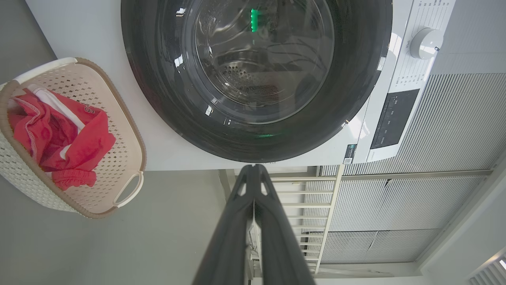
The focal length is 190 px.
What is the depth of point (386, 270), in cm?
249.4
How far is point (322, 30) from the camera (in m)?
0.369
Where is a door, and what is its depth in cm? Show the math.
Position in the image: (158, 99)
Edge pixels: (137, 81), (375, 81)
Apparent size = 375 - 137 = 238 px
True size ≈ 47.3 cm
Distance from the camera = focal length * true size / apparent size = 190 * 47.3 / 238 = 37.8 cm
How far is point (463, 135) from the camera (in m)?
1.479
